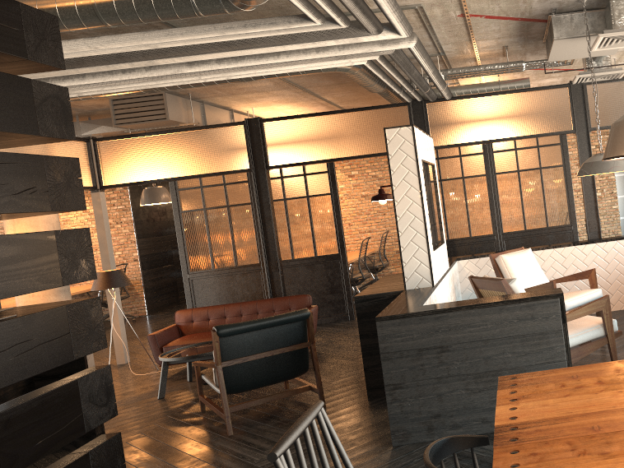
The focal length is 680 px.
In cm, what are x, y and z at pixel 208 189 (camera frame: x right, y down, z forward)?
(-131, -61, 1027)

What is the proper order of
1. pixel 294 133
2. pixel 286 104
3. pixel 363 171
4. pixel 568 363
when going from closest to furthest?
pixel 568 363 < pixel 294 133 < pixel 286 104 < pixel 363 171

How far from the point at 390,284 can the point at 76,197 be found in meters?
2.63

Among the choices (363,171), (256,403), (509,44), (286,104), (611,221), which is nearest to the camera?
(256,403)

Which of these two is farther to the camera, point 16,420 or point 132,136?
point 132,136

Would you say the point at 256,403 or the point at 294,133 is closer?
the point at 256,403

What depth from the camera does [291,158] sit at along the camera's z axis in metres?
8.84

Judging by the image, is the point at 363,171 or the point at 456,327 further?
the point at 363,171

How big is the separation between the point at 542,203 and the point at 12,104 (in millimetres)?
6729

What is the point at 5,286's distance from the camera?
12.3ft

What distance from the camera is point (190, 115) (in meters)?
9.03

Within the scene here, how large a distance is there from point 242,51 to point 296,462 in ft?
9.31

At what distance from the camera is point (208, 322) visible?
27.7ft

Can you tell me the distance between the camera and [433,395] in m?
4.30

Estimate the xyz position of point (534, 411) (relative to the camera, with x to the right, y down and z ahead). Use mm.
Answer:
(684, 572, 2099)

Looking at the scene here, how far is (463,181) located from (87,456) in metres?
6.29

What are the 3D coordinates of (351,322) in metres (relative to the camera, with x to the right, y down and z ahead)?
(0.53, 1.20, 9.61)

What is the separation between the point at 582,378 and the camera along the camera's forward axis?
233 cm

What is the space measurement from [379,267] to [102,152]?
4.85 m

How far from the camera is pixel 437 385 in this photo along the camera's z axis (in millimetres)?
4292

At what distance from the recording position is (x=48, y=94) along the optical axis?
422cm

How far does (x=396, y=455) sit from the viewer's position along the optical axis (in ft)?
13.9

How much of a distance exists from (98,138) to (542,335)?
6.76 m
